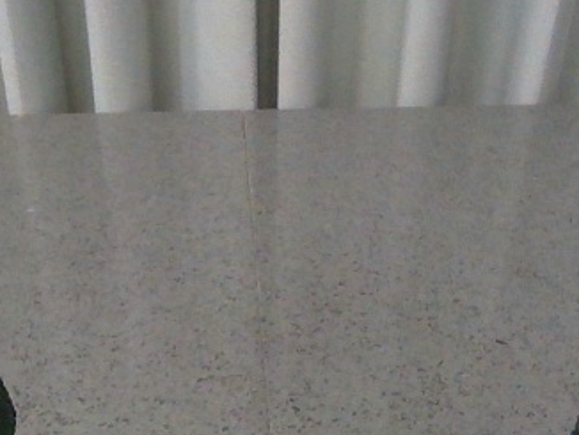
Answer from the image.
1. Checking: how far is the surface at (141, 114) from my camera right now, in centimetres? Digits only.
67.2
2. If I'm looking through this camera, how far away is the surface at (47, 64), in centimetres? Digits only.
68.2
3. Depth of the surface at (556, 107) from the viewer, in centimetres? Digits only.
72.3
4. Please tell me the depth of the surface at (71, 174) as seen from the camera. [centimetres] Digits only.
55.1
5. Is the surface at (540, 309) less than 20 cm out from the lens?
No.
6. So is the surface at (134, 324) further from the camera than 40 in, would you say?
No.
